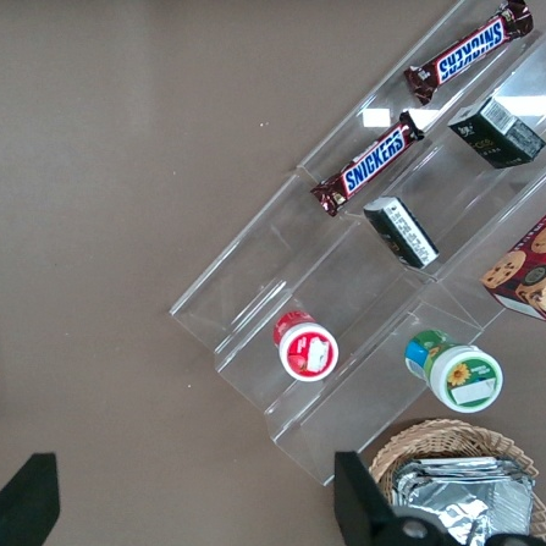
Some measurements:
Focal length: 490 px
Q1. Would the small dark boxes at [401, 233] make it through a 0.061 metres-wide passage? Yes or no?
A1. yes

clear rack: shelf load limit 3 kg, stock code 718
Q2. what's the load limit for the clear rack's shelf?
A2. the shelf load limit is 3 kg.

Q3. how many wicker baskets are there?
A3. there's one wicker basket.

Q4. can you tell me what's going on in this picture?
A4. a clear tiered rack holding snacks, little boxes and tubs sits on a brownish surface, with a basket holding a silvery packet next to it and black gripper parts at the bottom edge.

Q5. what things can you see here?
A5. candy bars, small boxes, round tubs, a clear rack, a wicker basket, a foil packet

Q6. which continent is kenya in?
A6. africa

